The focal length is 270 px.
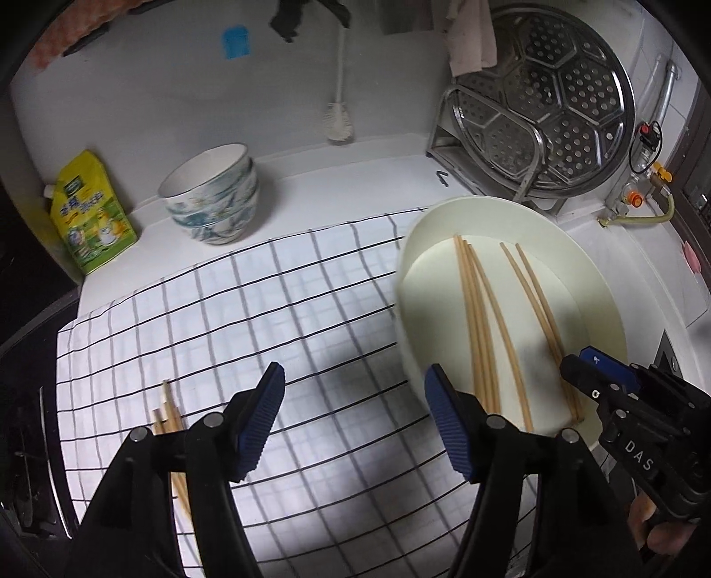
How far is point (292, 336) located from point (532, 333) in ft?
0.85

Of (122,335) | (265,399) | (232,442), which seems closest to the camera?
(232,442)

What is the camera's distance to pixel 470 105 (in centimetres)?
33.1

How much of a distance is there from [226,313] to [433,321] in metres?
0.21

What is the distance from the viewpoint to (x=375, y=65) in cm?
29.8

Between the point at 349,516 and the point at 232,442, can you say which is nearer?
the point at 232,442

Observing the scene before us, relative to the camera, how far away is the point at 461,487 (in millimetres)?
194

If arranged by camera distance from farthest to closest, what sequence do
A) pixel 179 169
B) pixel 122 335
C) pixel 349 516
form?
1. pixel 179 169
2. pixel 122 335
3. pixel 349 516

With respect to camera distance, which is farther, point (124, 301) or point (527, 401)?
point (124, 301)

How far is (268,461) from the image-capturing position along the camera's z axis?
20.0 cm

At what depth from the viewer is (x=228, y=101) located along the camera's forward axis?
266 millimetres

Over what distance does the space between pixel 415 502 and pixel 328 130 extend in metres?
0.48

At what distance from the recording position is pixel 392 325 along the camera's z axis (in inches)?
10.97

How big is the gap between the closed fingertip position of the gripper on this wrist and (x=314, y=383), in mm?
125

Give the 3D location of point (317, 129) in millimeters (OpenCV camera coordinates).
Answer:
(-58, -263, 364)

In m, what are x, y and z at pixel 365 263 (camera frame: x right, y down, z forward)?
(0.012, -0.040, 0.316)

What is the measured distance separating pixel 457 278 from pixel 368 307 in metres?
0.10

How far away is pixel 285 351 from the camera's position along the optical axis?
255 mm

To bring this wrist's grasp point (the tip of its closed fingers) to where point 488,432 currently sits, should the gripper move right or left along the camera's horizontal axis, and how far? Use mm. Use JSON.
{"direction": "right", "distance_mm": 41}

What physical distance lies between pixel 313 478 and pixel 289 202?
349 millimetres

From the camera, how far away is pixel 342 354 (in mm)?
259

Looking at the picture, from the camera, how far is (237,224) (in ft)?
0.95

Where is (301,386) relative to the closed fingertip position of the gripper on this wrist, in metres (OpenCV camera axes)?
(-0.049, 0.047, 0.109)

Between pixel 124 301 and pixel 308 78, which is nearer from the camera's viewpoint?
pixel 124 301

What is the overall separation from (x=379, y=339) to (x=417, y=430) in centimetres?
9.8

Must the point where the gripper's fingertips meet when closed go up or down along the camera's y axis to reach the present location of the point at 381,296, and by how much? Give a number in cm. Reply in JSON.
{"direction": "up", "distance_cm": 3.7}

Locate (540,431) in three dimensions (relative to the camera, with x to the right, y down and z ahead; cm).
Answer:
(18.2, 13.1, 19.8)
